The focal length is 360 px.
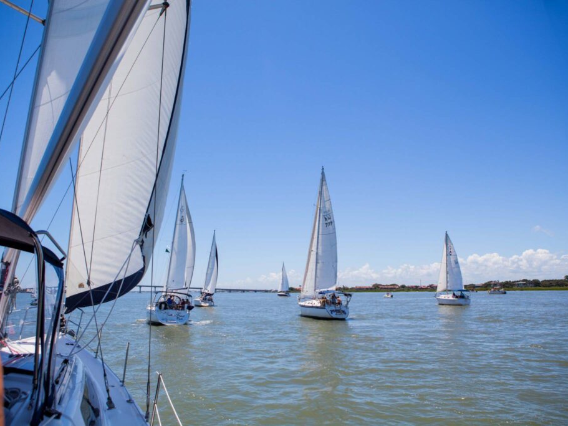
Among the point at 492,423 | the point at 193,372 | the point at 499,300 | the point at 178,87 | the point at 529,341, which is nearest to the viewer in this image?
the point at 178,87

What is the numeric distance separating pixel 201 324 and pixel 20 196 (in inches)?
1048

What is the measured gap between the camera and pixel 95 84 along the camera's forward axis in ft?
9.59

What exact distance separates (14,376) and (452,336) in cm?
2262

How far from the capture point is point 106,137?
226 inches

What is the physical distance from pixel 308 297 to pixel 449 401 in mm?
24692

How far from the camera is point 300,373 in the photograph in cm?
1264

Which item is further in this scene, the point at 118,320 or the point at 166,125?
the point at 118,320

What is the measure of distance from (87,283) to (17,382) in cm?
243

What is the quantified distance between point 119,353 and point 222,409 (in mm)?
8740

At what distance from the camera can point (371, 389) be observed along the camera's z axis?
35.1 feet

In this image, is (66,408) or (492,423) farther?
(492,423)

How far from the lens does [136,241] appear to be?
469 centimetres

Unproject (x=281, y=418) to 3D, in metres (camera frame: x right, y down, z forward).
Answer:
(-0.06, 4.74, 8.40)

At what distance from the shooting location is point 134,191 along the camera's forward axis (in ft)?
17.7

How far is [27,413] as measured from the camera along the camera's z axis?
8.68ft

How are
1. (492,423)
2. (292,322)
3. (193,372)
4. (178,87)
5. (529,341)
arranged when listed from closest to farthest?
(178,87) < (492,423) < (193,372) < (529,341) < (292,322)

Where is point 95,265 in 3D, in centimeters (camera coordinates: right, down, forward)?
(-292, 81, 563)

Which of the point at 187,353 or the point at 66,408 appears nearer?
the point at 66,408

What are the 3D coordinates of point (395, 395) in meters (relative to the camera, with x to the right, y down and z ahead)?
(3.13, 5.11, 10.17)

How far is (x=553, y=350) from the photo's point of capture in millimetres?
16928

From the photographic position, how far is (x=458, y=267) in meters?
54.3

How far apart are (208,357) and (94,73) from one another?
1433 cm
